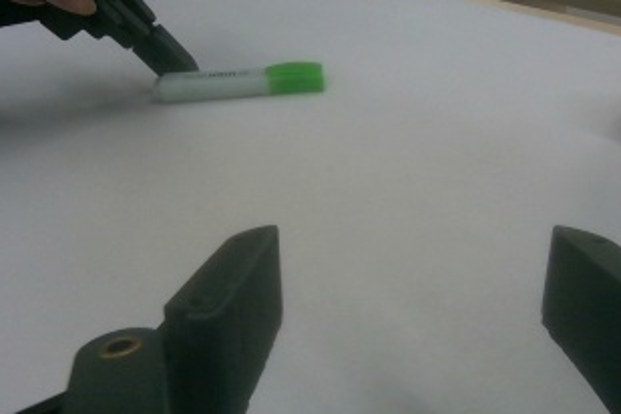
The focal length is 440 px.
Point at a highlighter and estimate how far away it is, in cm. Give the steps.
Position in the image: (288, 79)
Opposite edges: (153, 88), (321, 76)
Apparent span = √((321 - 153)² + (88 - 76)²) = 168 px
Real span ≈ 11.8 cm
Depth = focal length × real span / apparent span = 440 × 11.8 / 168 = 30.9 cm
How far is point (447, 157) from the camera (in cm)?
25.7
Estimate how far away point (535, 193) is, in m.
0.23
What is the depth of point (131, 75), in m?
0.34
